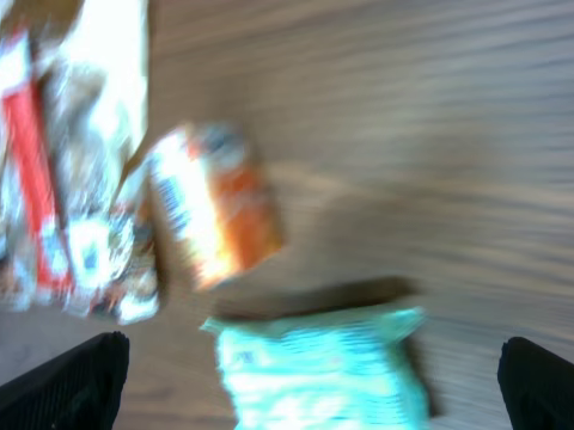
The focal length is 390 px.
Prompt: In this picture, how far from the camera is the spot at pixel column 24, row 59 (inches)?
Response: 9.3 inches.

Prompt: In this picture, how far from the camera is the spot at pixel column 256, row 216 (inches)?
Response: 7.9 inches.

Prompt: I'd like the distance from the camera to the spot at pixel column 299, row 232. In inches, please.
Response: 8.7 inches.

